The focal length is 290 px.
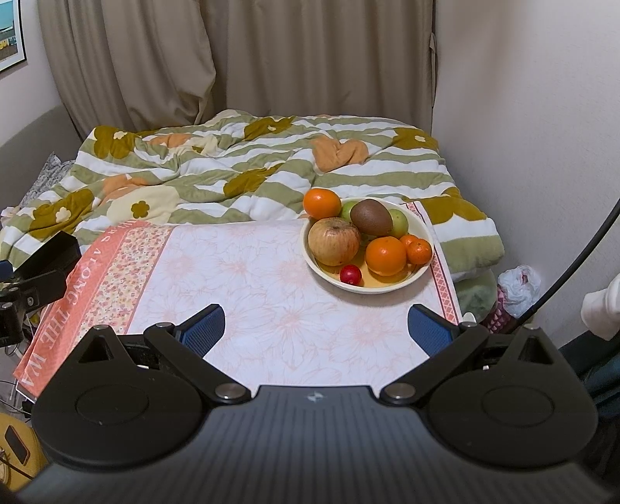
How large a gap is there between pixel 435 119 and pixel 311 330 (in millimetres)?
1312

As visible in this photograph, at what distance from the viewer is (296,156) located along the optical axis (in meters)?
0.941

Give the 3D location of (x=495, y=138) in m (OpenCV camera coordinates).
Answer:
(0.618, -0.341, 0.799)

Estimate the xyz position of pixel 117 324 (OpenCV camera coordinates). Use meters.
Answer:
(-0.297, 0.130, 0.352)

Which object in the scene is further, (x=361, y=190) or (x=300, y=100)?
(x=300, y=100)

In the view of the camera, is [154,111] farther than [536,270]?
Yes

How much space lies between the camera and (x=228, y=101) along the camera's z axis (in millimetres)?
1373

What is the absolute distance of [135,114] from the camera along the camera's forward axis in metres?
1.262

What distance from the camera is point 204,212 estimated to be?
82.6 cm

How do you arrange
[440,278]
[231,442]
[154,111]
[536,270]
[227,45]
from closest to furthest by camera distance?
[231,442]
[440,278]
[536,270]
[227,45]
[154,111]

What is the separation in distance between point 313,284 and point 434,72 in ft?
4.193

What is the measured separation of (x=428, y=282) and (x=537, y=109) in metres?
0.634

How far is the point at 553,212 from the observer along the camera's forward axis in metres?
0.566

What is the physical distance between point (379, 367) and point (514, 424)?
0.971 ft

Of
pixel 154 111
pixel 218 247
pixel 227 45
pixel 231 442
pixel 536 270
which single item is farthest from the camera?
pixel 154 111

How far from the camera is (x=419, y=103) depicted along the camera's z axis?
131.8 centimetres

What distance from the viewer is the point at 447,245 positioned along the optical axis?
59.4cm

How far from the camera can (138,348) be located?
0.079 metres

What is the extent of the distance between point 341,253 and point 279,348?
146 millimetres

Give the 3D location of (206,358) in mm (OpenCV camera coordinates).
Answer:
(-134, 150, 322)

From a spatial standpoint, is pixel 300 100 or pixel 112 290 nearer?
pixel 112 290

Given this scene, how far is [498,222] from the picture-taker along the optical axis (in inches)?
33.45

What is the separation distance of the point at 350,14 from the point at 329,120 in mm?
560
